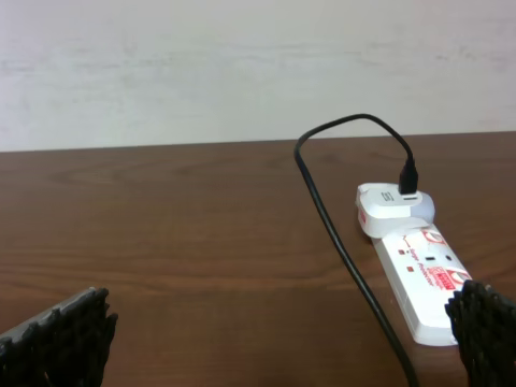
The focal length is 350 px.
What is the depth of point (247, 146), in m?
0.597
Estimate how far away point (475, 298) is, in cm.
8.8
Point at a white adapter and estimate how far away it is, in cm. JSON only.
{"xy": [427, 273], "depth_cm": 29.3}
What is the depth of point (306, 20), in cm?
52.4
